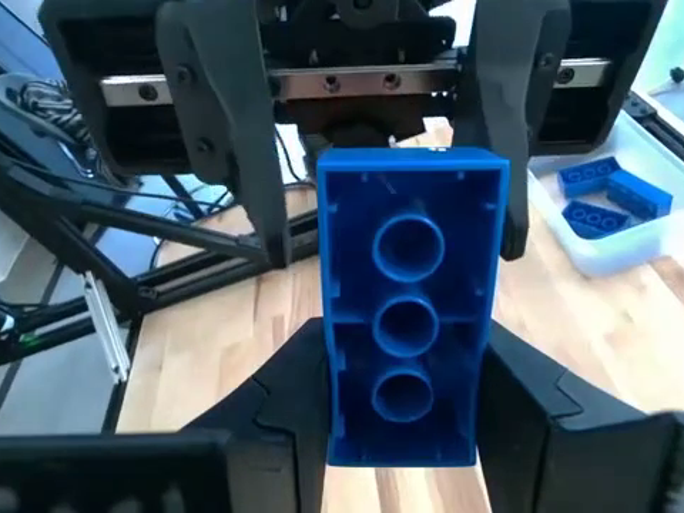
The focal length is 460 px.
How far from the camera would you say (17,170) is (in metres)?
0.53

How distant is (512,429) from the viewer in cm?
7.2

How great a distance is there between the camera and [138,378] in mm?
614

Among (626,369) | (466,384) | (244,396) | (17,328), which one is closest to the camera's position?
(244,396)

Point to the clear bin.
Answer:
(683, 214)

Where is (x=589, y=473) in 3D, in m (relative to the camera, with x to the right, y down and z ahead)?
(0.029, 0.025, 0.053)

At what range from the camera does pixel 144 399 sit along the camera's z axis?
0.58 m

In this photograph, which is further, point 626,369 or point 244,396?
point 626,369

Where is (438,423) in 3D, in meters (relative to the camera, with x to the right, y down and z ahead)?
(0.020, 0.035, 0.097)

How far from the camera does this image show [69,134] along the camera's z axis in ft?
5.18

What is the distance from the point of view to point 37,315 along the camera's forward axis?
0.76 metres

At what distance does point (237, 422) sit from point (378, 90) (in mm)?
122

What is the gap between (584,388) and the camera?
2.72 inches

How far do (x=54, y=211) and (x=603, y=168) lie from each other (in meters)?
0.65

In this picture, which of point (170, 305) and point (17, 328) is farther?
point (17, 328)

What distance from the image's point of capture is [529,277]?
0.50 m

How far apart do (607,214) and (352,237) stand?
497mm

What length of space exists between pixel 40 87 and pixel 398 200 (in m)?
1.95
